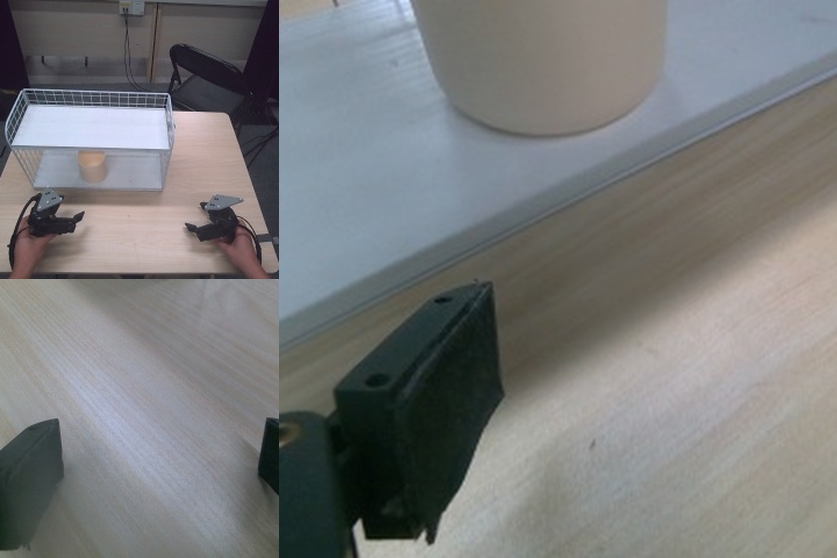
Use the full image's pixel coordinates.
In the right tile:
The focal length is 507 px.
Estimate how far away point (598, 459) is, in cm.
13.0
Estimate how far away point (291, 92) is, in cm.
18.9
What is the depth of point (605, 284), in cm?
16.1
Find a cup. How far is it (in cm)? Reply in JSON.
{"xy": [543, 59], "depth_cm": 15.3}
